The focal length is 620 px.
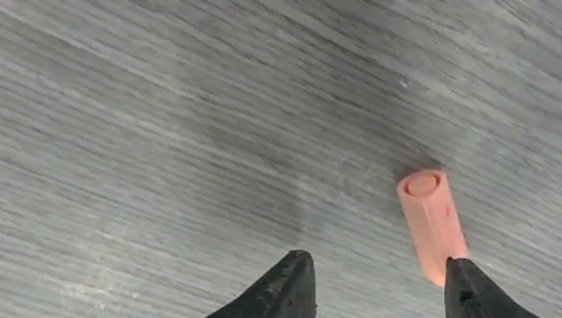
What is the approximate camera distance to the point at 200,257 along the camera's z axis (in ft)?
0.522

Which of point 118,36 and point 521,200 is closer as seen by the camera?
point 118,36

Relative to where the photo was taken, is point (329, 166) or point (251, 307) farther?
point (329, 166)

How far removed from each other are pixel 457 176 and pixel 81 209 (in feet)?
0.293

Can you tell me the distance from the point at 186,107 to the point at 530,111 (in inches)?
3.05

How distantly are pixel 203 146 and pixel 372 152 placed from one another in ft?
0.125

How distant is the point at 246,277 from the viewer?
16.3 cm

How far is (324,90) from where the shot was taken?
0.443ft

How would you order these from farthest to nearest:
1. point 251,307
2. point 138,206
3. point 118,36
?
point 138,206
point 118,36
point 251,307

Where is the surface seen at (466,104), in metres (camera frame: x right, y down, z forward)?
(0.042, -0.013, 0.136)

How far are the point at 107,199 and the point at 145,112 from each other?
2.5cm

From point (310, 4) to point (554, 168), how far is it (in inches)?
2.88

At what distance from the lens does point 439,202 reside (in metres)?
0.145

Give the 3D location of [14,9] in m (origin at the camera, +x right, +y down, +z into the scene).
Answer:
(-0.049, -0.028, 0.127)

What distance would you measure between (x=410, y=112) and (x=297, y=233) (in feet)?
0.140

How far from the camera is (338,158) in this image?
5.66 inches

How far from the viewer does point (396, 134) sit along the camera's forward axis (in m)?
0.141

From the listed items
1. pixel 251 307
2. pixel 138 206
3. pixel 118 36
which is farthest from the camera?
pixel 138 206

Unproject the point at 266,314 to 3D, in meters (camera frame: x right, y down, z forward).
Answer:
(-0.002, 0.026, 0.104)

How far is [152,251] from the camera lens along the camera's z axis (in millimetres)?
158

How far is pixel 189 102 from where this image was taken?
5.37 inches

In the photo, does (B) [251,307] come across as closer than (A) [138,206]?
Yes

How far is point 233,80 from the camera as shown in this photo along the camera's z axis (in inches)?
5.27
